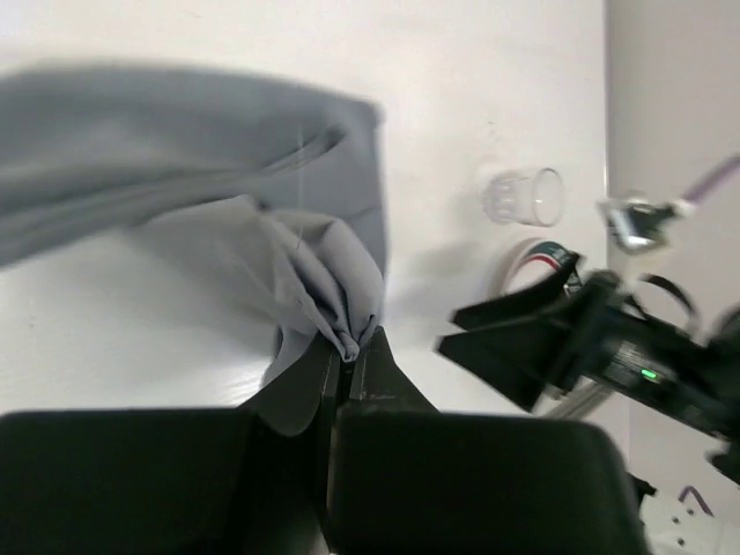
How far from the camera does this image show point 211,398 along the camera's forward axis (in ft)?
1.127

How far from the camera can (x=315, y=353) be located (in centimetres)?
11.2

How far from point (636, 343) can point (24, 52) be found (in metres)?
0.417

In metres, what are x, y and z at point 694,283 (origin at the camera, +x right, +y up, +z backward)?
(0.518, -0.003, -0.718)

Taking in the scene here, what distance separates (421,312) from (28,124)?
1.159 feet

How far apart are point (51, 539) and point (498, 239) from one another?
22.03 inches

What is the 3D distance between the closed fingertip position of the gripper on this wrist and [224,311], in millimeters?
220

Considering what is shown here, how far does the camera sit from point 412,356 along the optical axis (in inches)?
18.73

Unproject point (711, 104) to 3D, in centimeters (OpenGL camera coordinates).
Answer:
(49.9, 25.9, -65.6)

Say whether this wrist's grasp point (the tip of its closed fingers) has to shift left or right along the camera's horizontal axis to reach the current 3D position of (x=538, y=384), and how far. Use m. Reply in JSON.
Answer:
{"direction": "right", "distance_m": 0.120}

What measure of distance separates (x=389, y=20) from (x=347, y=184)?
17.4 cm

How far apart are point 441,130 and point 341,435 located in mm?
473

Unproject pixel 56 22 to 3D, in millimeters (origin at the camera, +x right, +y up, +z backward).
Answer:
(-183, 151, -262)

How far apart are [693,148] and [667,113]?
67 millimetres

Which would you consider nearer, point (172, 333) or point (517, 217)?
point (172, 333)

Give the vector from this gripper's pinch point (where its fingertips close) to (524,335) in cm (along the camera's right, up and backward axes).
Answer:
(11.0, -2.0, -15.6)

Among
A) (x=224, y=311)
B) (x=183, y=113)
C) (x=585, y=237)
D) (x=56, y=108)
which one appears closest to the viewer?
(x=56, y=108)

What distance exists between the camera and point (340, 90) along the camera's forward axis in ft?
1.285

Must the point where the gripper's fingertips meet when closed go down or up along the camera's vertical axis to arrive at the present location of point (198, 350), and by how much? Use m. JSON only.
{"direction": "down", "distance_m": 0.034}

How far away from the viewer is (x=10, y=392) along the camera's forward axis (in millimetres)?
266

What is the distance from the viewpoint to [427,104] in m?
0.459

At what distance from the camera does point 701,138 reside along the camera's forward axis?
2.207 ft

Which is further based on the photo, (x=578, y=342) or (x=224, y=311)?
(x=224, y=311)

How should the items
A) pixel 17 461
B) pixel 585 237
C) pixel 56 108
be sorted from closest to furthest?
pixel 17 461 < pixel 56 108 < pixel 585 237

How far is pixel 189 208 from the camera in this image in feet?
0.985

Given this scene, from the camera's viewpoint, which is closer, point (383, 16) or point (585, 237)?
point (383, 16)

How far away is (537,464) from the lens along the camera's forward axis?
0.032 m
